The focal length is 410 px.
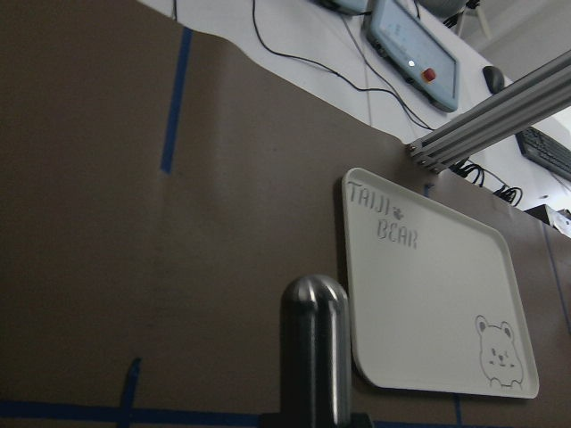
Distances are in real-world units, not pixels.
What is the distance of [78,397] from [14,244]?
0.113 meters

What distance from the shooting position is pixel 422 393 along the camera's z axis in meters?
0.479

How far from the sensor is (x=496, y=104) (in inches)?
21.60

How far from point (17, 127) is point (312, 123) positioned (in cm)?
32.7

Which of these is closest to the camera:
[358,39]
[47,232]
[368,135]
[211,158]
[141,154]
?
[47,232]

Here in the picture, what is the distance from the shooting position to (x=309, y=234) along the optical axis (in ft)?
1.502

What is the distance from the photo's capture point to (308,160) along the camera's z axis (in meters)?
0.501

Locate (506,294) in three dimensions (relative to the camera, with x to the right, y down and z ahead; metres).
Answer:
(0.359, 0.127, 0.675)

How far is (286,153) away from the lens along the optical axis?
482 mm

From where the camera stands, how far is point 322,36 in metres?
0.824

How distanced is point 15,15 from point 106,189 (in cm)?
16.8

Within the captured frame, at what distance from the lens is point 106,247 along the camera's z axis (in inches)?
12.73

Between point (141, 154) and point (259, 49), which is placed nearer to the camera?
point (141, 154)

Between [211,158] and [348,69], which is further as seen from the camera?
[348,69]

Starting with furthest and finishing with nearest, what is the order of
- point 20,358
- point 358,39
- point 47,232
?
point 358,39
point 47,232
point 20,358

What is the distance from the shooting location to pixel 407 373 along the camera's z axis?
473mm

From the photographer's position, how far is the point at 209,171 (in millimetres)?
407

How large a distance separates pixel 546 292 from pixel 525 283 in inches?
3.16

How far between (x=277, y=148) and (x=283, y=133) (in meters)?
0.027

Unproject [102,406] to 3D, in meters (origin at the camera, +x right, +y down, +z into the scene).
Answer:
(-0.126, 0.130, 0.284)

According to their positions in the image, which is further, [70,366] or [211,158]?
[211,158]

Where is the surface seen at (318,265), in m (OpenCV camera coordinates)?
(0.036, 0.053, 0.452)

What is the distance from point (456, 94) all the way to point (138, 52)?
869mm
